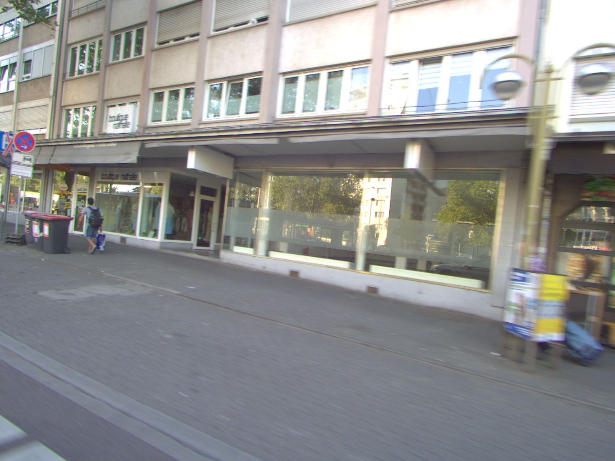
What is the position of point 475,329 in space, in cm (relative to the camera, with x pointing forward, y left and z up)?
(718, -312, -178)

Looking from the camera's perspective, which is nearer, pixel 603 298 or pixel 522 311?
pixel 522 311

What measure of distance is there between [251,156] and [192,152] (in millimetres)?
1968

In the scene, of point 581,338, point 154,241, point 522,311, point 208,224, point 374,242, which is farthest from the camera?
point 208,224

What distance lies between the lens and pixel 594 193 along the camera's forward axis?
7.78 metres

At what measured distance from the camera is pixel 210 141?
9.77 meters

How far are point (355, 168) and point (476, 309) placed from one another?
4422 mm

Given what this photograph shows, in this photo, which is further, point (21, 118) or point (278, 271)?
point (21, 118)

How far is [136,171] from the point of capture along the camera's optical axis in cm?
1451

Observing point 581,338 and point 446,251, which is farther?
point 446,251

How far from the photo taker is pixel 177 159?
13429mm

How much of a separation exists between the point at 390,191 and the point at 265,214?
187 inches

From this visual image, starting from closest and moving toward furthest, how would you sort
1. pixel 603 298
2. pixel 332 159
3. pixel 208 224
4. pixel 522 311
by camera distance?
pixel 522 311 < pixel 603 298 < pixel 332 159 < pixel 208 224

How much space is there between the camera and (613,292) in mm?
7504

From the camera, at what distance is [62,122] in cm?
1754

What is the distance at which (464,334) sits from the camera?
22.2 feet

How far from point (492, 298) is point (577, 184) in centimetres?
275

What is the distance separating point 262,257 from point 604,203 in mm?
8194

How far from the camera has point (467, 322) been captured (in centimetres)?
779

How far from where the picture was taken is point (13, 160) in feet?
35.9

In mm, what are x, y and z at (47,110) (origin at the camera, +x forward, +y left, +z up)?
(18201, 12809, 5680)

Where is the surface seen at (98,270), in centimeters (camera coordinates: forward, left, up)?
(881, 499, -92)

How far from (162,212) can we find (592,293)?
40.8ft
